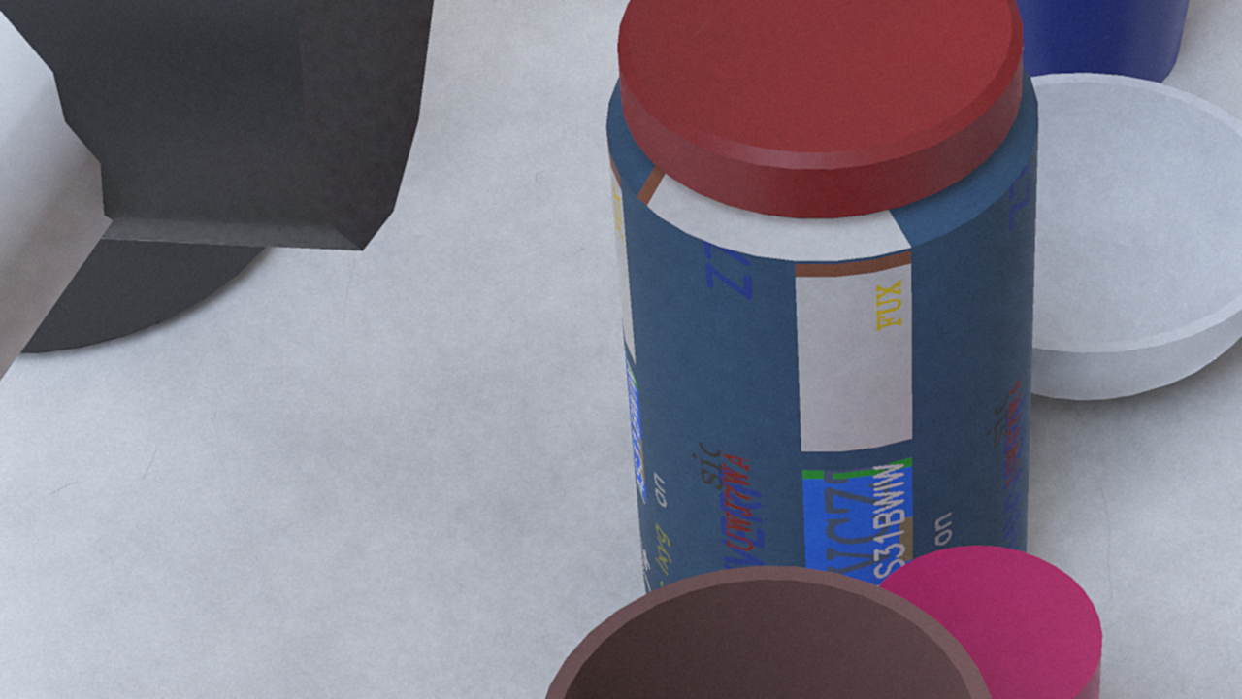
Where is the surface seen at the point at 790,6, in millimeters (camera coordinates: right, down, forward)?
(30, -60, 617)

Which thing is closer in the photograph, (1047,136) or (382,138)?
(382,138)

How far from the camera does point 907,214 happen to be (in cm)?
60.0

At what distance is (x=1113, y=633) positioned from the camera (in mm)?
701

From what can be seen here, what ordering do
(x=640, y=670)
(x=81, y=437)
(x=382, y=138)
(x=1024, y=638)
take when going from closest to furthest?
(x=382, y=138) < (x=640, y=670) < (x=1024, y=638) < (x=81, y=437)

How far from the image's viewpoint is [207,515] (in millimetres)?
739

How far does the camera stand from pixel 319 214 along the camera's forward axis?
44.8 centimetres

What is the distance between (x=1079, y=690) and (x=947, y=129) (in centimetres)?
10.0

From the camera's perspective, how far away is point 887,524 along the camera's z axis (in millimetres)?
646

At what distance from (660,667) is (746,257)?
7.3 cm

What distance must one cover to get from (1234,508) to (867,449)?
0.124 metres

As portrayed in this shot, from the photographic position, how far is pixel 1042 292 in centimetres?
76.7

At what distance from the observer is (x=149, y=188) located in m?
0.448

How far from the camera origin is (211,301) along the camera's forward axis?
0.787 meters

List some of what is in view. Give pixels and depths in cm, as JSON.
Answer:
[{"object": "jar", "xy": [825, 280], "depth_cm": 60.2}]

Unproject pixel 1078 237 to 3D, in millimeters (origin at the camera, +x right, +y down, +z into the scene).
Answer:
(101, -25, 779)

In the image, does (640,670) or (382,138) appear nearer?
(382,138)

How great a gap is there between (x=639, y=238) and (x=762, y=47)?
4.0 cm
